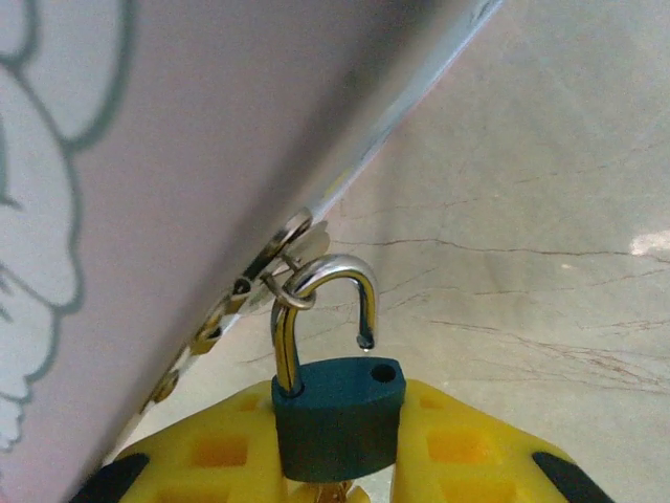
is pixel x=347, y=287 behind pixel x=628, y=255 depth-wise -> Yes.
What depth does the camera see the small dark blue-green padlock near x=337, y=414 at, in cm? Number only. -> 7.3
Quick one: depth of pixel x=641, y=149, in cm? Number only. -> 7.6
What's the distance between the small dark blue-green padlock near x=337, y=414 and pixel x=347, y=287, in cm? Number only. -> 4.8
